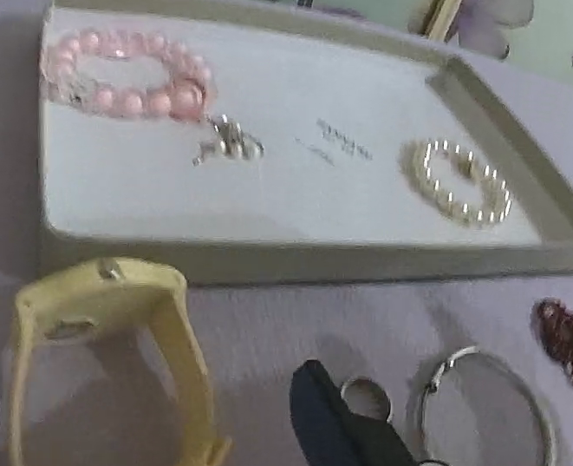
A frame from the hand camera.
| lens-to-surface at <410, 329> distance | 21 centimeters |
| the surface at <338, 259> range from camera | 19 centimeters |
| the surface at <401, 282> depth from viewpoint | 22 centimeters |
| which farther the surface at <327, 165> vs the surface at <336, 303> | The surface at <327, 165> |
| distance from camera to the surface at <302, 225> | 22 centimeters |
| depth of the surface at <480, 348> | 21 centimeters |
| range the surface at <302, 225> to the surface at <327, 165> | 5 centimeters |
